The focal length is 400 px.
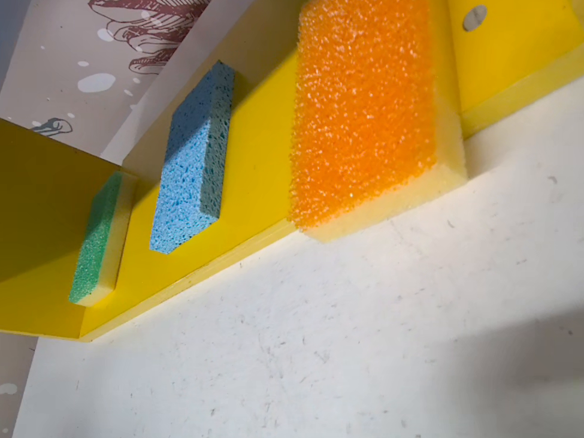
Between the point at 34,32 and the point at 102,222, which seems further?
the point at 34,32

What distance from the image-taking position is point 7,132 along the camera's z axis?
0.48m

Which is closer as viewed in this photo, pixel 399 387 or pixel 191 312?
pixel 399 387

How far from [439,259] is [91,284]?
13.84 inches

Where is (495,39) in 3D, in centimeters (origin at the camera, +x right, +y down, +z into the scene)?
(7.2, -5.9, 13.7)

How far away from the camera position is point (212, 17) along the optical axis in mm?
462

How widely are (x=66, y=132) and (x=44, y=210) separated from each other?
0.33 metres

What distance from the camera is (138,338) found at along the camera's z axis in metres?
0.35

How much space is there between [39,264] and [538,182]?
1.572ft

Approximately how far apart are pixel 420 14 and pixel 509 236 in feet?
0.26

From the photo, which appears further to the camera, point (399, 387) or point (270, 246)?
point (270, 246)

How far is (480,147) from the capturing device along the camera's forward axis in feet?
0.47

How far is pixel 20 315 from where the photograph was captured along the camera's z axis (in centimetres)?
43.7

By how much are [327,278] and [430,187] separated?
0.241 feet

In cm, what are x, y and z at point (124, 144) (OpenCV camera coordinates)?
(-22.7, -9.5, 62.4)

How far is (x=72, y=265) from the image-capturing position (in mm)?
479

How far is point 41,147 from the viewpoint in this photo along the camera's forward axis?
49.8cm

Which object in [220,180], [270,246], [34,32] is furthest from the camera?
[34,32]

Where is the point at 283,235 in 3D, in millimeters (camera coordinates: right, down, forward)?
(-3, 9, 225)

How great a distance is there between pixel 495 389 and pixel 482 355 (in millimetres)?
10

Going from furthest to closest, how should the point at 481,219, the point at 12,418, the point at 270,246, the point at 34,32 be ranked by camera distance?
1. the point at 12,418
2. the point at 34,32
3. the point at 270,246
4. the point at 481,219

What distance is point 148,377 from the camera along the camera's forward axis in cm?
31.6

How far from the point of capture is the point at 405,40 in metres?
0.14
